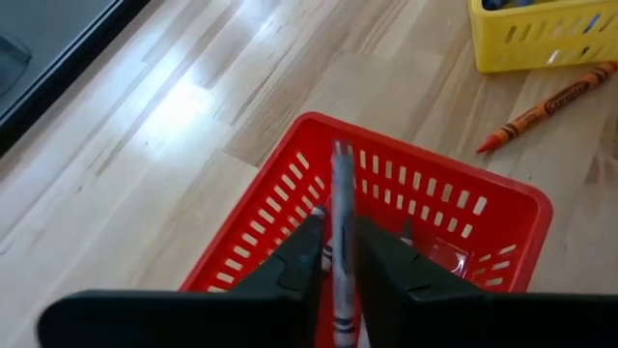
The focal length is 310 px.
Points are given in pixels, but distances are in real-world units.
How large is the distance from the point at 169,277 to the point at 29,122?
270 mm

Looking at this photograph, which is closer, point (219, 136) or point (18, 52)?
point (219, 136)

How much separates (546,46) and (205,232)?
23.7 cm

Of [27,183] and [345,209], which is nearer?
[345,209]

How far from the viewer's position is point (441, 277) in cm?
6.3

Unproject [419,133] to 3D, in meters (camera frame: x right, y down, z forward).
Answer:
(0.070, -0.028, 0.201)

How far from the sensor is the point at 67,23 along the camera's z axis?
2416 millimetres

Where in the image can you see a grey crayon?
(342, 184)

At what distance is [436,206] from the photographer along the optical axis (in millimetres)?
150

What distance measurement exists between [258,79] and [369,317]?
0.743 feet

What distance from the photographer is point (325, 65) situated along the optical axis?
0.251 meters

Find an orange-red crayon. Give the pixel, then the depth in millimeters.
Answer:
(545, 104), 179 millimeters

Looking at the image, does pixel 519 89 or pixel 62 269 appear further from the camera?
pixel 62 269

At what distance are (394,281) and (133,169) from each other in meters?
0.255

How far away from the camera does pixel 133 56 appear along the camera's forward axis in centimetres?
33.5

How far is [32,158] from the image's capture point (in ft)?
0.996

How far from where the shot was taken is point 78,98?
32.8cm

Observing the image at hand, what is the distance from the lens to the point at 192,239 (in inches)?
8.38

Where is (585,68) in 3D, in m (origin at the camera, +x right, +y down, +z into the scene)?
(0.168, -0.066, 0.189)

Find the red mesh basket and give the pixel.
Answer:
[482, 208]
